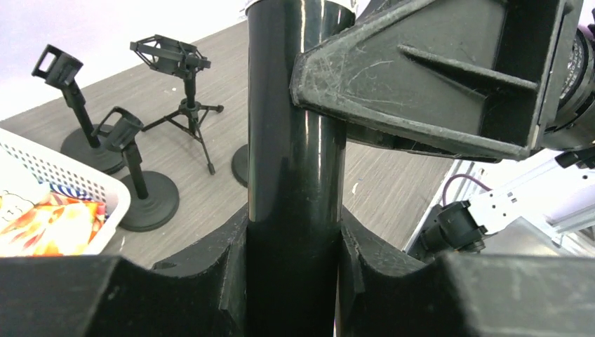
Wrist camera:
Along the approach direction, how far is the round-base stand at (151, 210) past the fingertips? 19.0 centimetres
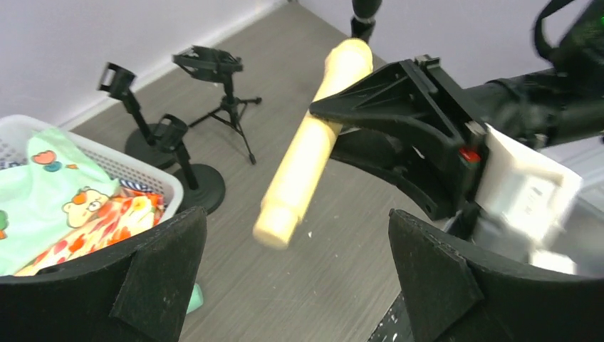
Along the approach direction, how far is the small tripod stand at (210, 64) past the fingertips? 27.7 centimetres
